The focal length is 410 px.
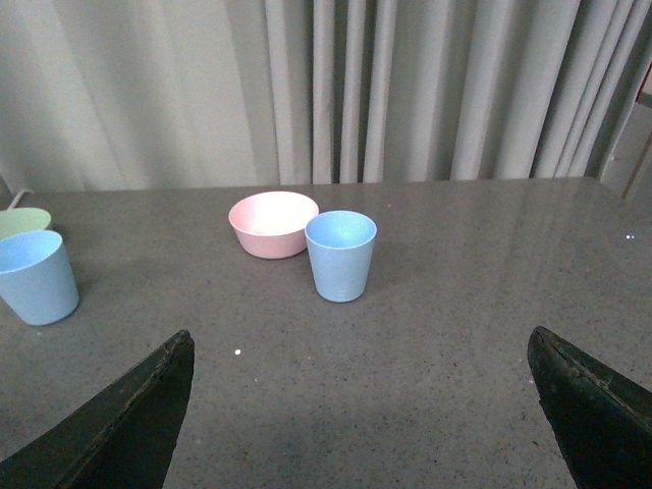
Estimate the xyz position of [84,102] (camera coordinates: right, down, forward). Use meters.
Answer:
(-0.376, -0.228, 0.623)

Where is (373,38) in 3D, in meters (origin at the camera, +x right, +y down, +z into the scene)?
(0.069, -0.309, 0.591)

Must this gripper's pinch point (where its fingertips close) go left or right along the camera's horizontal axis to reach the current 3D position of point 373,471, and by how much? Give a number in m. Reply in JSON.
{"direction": "right", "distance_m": 0.027}

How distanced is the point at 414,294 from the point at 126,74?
0.537 m

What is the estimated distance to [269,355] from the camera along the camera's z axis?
39.3cm

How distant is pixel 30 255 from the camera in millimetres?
442

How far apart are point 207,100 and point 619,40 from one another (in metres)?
0.618

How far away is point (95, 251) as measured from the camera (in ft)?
1.806

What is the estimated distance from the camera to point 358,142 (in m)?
0.689

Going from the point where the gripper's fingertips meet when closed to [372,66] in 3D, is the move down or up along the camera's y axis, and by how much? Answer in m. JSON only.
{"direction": "up", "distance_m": 0.297}

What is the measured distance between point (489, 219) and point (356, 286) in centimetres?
28.0

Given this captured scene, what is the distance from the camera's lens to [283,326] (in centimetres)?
42.6

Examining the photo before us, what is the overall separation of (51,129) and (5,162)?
0.385 feet

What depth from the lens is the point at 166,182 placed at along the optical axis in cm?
72.5

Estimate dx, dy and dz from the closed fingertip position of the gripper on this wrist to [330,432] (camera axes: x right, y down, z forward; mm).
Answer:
(-4, 126, 226)

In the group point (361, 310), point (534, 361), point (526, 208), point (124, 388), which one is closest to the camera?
point (124, 388)

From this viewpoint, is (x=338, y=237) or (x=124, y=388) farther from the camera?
(x=338, y=237)

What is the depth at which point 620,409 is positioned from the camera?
71 millimetres

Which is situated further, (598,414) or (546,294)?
(546,294)

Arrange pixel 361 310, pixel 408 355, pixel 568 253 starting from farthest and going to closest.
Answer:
pixel 568 253
pixel 361 310
pixel 408 355

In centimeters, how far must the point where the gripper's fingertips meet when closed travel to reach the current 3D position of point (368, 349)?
30.9

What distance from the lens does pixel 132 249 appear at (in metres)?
0.554

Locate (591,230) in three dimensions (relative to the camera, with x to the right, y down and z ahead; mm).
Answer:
(380, -27, 576)

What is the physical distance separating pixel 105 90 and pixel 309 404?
56.8 centimetres

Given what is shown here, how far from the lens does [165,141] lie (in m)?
0.681

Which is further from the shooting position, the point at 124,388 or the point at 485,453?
the point at 485,453

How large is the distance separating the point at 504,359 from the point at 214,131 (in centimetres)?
54.0
